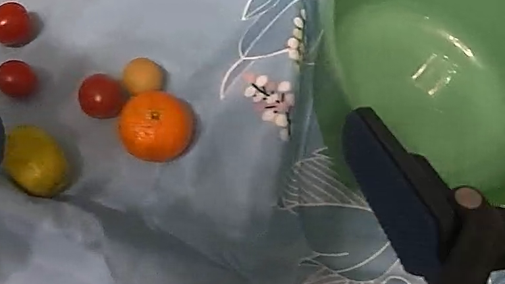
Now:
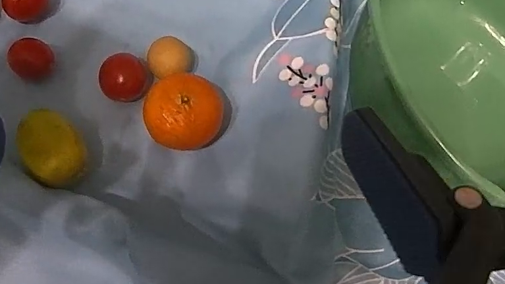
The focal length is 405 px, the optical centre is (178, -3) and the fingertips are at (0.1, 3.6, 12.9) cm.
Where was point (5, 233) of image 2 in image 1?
out of view
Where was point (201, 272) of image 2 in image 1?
[174, 274]
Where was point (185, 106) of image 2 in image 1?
[155, 121]
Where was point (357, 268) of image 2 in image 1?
[321, 270]
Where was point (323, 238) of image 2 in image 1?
[287, 242]
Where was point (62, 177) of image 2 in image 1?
[44, 186]
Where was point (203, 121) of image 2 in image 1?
[172, 135]
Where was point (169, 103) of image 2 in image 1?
[140, 118]
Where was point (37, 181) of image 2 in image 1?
[22, 189]
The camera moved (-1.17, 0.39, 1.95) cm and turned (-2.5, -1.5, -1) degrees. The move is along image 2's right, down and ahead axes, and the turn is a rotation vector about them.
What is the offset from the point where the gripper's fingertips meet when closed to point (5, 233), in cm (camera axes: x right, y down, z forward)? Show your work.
Same point in image 1: out of view, so can't triangulate
Depth by eye ~ 16.3 cm
Right of the camera ~ -8.6 cm
Down from the camera ~ 11.8 cm
Offset = (right, down, depth) - fingertips = (-8.6, 11.8, 16.3) - (0.1, 3.6, 12.9) = (-8.7, 8.2, 3.4) cm
Is that point where the fingertips would close? no
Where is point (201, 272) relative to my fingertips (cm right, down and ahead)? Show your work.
Same point in image 1: (174, 274)
Lens distortion: too large to triangulate
Depth by eye ~ 14.0 cm
Right of the camera ~ 1.0 cm
Down from the camera ~ 11.4 cm
Offset = (right, down, depth) - fingertips = (1.0, 11.4, 14.0) - (0.1, 3.6, 12.9) = (0.9, 7.8, 1.1) cm
Is that point where the fingertips would close? no
